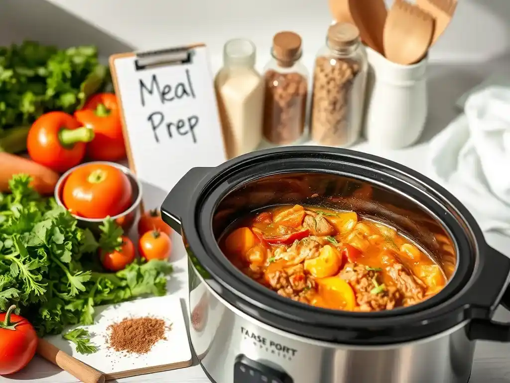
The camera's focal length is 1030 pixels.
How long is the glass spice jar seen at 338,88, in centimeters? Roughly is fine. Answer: 17
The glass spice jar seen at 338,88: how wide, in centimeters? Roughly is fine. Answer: 7
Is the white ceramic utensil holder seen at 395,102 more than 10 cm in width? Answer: no
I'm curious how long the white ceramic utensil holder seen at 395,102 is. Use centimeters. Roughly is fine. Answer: 12
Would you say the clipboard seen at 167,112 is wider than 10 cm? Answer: yes
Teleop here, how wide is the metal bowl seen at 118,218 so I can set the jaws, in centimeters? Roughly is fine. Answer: 11
